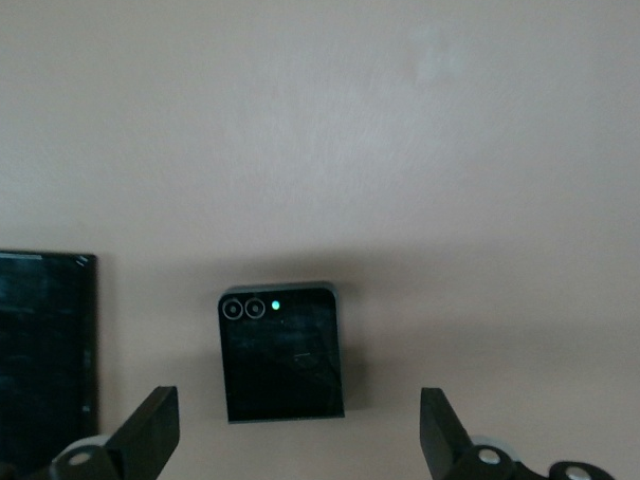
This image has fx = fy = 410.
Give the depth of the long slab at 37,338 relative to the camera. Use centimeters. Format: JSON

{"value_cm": 25.3}

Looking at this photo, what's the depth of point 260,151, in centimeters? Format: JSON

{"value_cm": 24.4}

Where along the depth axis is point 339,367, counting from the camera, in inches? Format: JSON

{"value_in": 9.4}

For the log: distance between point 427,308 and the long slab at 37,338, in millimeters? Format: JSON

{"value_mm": 241}

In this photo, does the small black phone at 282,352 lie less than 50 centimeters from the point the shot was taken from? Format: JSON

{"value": true}

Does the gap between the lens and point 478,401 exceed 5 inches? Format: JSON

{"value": true}

